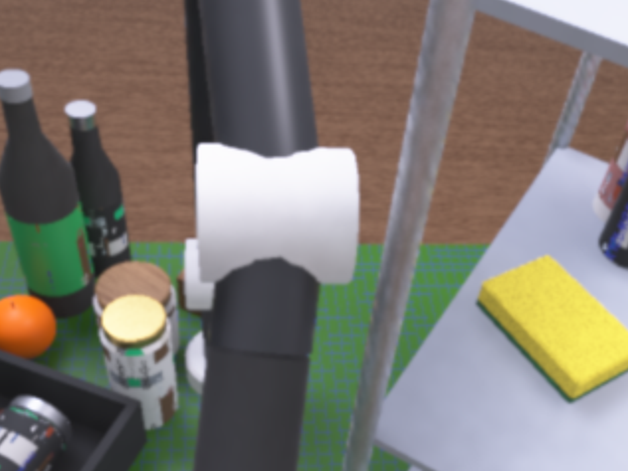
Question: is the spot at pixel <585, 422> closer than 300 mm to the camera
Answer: no

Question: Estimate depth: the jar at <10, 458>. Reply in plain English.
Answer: In this image, the depth of the jar at <10, 458> is roughly 731 mm.

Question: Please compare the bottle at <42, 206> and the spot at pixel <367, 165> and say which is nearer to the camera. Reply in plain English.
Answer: Out of the bottle at <42, 206> and the spot at pixel <367, 165>, closest to the camera is the bottle at <42, 206>.

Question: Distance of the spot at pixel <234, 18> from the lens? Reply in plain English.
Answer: As far as I can tell, the spot at pixel <234, 18> is 408 mm from the camera.

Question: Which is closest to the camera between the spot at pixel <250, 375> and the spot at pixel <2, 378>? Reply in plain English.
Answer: Between the spot at pixel <2, 378> and the spot at pixel <250, 375>, the nearer to the camera turns out to be the spot at pixel <250, 375>.

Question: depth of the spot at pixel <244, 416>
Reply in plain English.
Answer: From where the picture was taken, the spot at pixel <244, 416> is about 378 mm away.

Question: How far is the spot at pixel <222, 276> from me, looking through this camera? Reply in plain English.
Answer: From where the picture was taken, the spot at pixel <222, 276> is about 393 mm away.

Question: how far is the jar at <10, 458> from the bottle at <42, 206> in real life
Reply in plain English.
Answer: The Euclidean distance from the bottle at <42, 206> to the jar at <10, 458> measures 258 mm.

